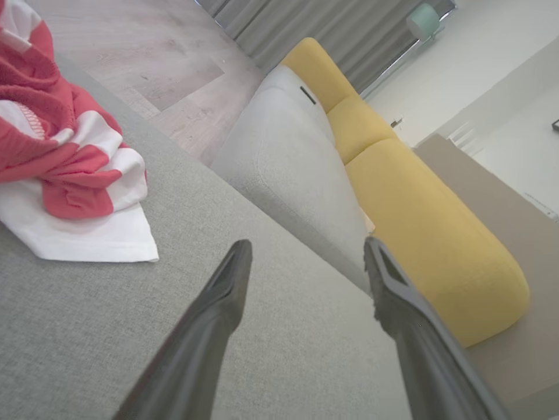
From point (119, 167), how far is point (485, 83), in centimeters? I'd say 222.0 cm.
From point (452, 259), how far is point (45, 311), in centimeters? I'd say 88.7 cm.
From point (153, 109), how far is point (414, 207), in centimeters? I'd say 106.5 cm.
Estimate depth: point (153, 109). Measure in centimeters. About 114.4 cm from the camera.
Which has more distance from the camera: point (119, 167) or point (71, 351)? I think point (119, 167).
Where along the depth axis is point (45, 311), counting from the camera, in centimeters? 17.3 cm or so.
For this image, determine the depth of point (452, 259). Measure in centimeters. About 77.9 cm.
